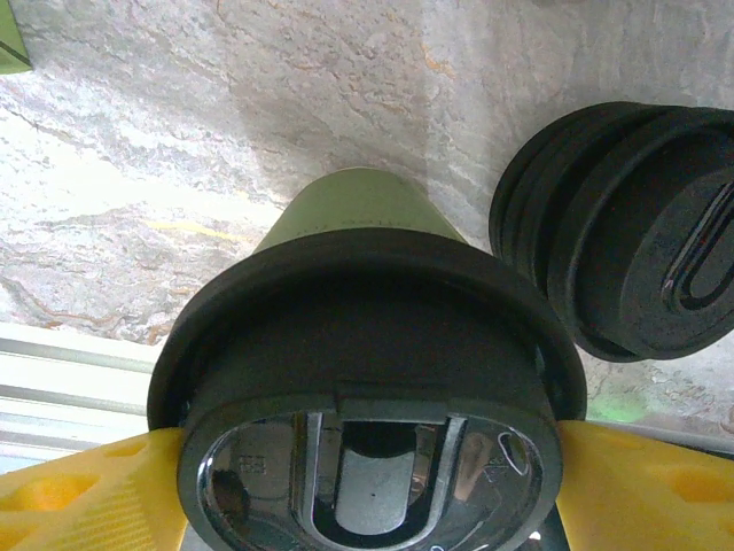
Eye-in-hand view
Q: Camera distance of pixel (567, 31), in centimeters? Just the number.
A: 15.7
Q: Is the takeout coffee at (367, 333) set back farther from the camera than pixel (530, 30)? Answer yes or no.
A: no
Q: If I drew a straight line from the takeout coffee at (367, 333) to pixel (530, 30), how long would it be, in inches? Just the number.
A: 5.5
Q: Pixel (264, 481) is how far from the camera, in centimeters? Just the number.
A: 8.2
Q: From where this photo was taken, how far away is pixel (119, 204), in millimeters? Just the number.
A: 181
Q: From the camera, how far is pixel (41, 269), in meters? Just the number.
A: 0.193
